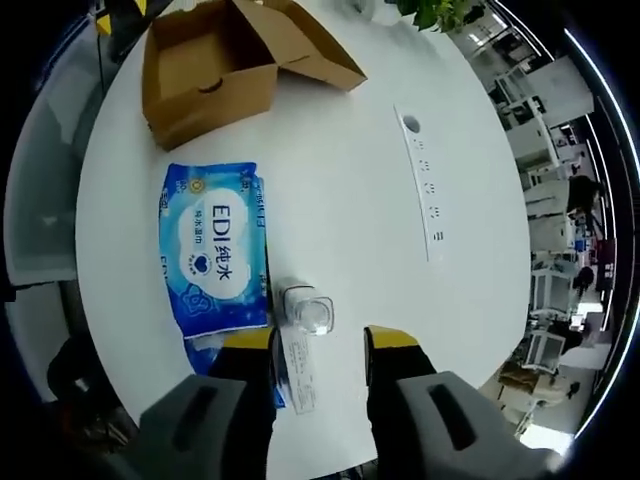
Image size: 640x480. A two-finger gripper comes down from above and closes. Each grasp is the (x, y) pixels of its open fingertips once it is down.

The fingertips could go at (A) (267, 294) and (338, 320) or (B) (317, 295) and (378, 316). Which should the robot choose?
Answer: A

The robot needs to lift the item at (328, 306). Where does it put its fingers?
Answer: [[273, 306], [335, 302]]

